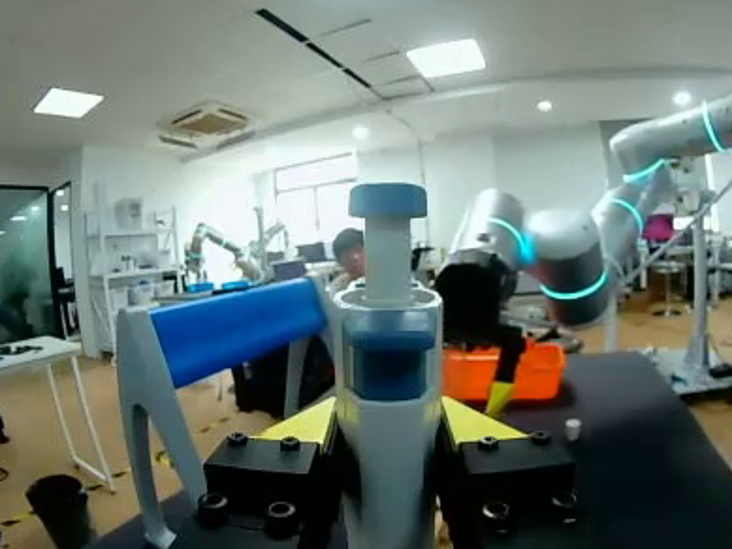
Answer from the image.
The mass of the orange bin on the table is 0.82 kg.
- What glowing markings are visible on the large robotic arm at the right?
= Cyan light rings
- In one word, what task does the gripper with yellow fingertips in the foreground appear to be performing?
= Grasping
- Find the distance between the blue crossbar located at x=226, y=329 and the camera. Use meters.
= 0.36
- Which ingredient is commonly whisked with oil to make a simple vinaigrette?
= Vinegar
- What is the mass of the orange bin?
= 0.82 kg
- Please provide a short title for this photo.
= Robot gripper in a robotics laboratory
